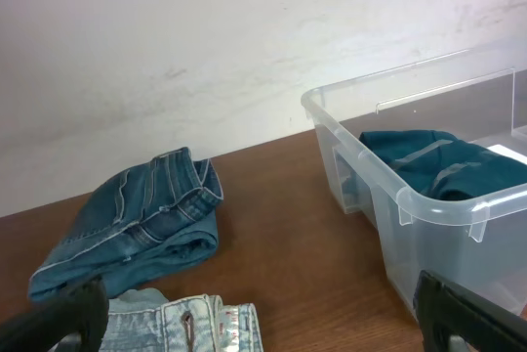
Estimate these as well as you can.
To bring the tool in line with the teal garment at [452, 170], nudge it right.
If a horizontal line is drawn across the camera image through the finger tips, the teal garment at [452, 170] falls above it.
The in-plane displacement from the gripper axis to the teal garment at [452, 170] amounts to 17 cm to the right and 5 cm down.
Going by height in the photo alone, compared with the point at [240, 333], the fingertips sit higher.
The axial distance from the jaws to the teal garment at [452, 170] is 18 cm.
